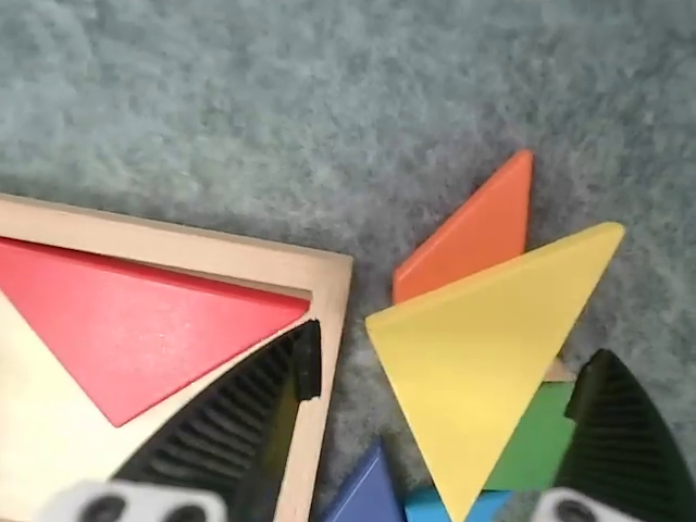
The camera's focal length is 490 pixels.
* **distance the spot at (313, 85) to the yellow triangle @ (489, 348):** 8.3cm
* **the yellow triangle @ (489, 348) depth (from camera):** 12.1cm
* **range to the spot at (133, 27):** 13.3cm
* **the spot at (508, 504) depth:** 16.1cm
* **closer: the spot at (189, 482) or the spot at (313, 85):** The spot at (189, 482)
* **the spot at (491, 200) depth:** 13.0cm
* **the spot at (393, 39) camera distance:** 13.1cm
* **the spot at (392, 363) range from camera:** 12.4cm
